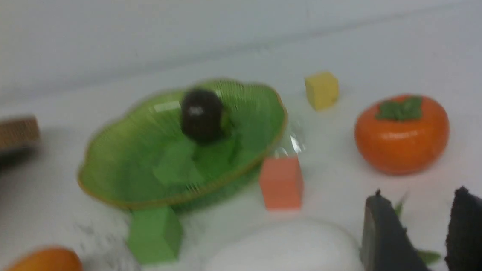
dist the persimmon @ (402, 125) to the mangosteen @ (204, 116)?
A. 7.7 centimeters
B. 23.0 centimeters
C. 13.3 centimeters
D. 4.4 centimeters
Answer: B.
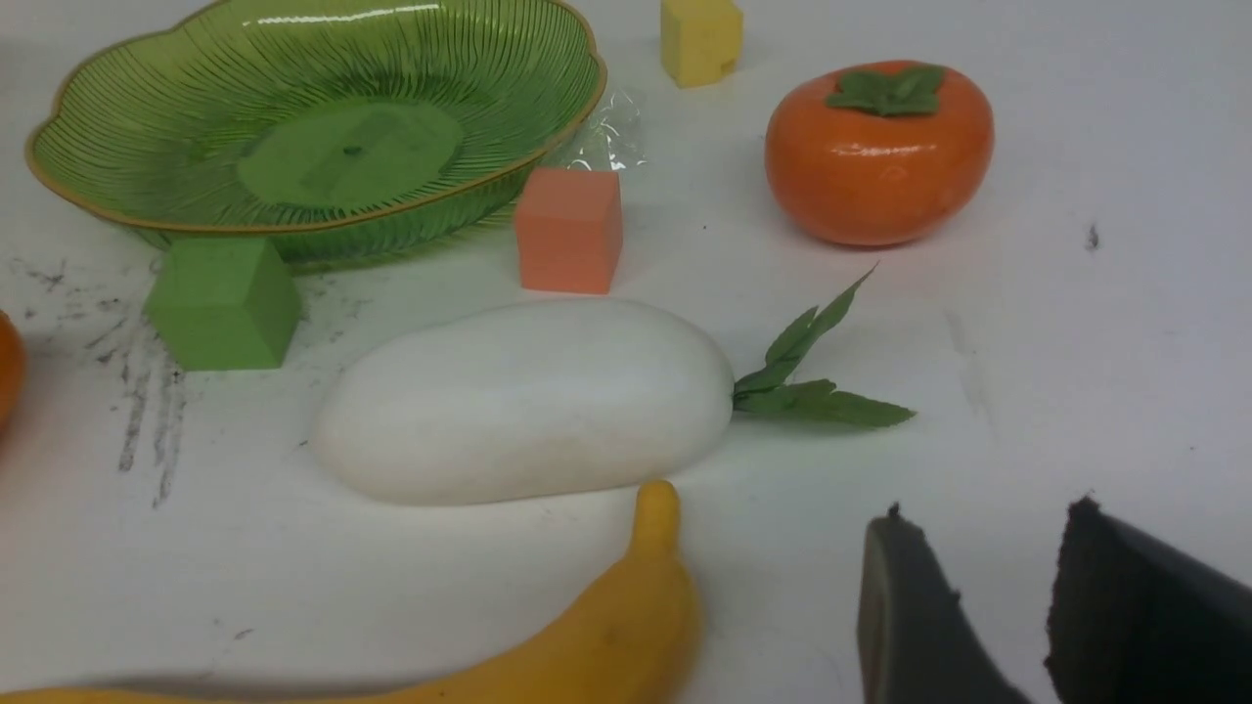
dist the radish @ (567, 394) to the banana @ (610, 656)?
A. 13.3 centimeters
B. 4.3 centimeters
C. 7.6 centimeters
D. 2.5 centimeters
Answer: C.
